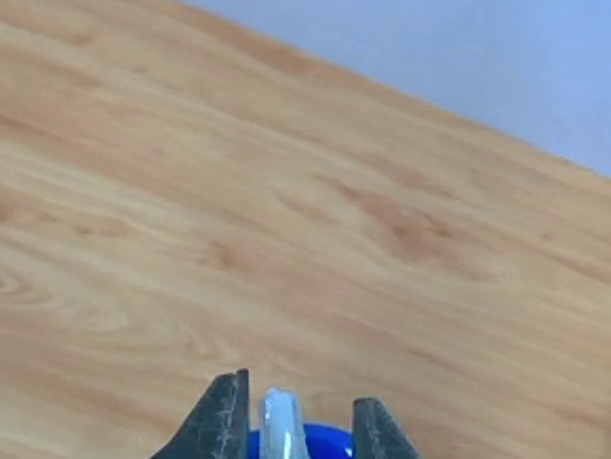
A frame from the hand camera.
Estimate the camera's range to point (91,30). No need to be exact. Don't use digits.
thirty inches

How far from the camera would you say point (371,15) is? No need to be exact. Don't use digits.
twenty-nine inches

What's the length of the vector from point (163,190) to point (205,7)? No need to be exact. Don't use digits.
eight inches

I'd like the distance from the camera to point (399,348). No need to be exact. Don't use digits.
twenty-six inches

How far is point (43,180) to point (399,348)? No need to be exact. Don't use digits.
thirteen inches

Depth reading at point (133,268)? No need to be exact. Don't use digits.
twenty-six inches

